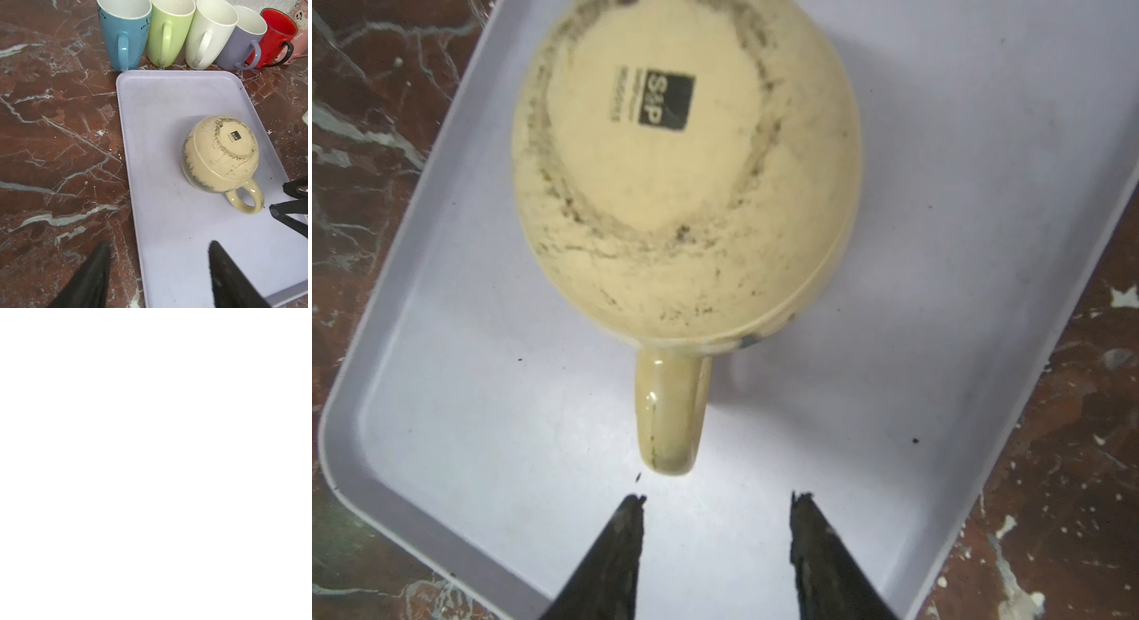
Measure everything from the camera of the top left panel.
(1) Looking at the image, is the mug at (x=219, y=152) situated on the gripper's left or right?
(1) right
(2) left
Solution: (1)
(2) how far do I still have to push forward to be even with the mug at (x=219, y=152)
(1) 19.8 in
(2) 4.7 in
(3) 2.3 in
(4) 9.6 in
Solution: (2)
